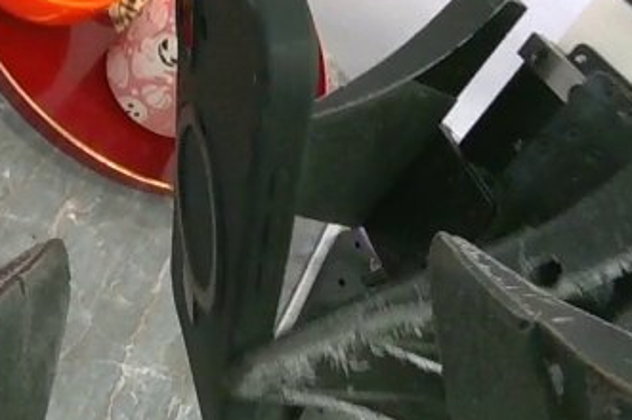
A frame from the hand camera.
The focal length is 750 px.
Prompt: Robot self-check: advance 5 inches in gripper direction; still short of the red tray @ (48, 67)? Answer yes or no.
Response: yes

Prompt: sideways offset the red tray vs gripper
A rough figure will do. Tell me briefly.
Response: Probably 5 inches to the left.

